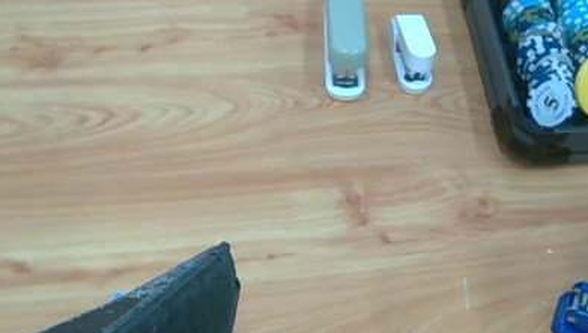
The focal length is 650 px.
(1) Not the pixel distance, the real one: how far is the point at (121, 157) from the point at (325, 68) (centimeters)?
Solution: approx. 15.9 cm
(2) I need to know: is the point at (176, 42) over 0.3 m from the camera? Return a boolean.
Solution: true
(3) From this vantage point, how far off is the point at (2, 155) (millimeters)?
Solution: approx. 476 mm
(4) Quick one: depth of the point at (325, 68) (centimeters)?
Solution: approx. 50.8 cm
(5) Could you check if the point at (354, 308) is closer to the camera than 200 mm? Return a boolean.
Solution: false
